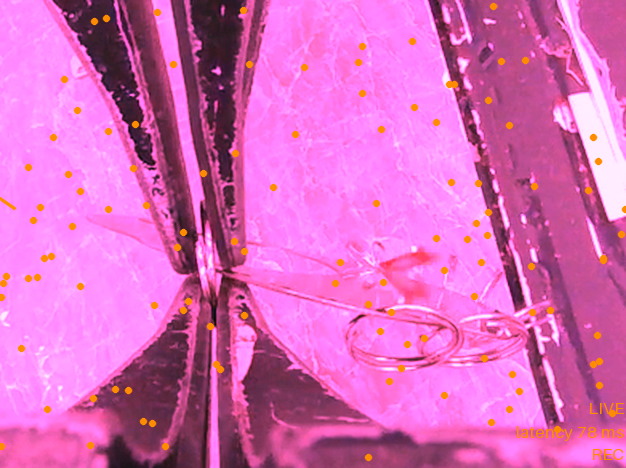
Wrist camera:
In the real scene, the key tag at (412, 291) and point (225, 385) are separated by 303 millimetres, point to point.
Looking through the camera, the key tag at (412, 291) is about 386 millimetres away.
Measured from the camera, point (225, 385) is 90 millimetres away.
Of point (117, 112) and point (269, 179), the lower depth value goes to point (117, 112).
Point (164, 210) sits 119 millimetres from the camera.
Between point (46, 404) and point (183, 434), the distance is 416 millimetres.
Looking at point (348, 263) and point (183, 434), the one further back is point (348, 263).
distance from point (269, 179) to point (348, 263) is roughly 73 millimetres
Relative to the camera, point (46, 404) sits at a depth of 444 millimetres.
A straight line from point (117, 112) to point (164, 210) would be 20 millimetres long.
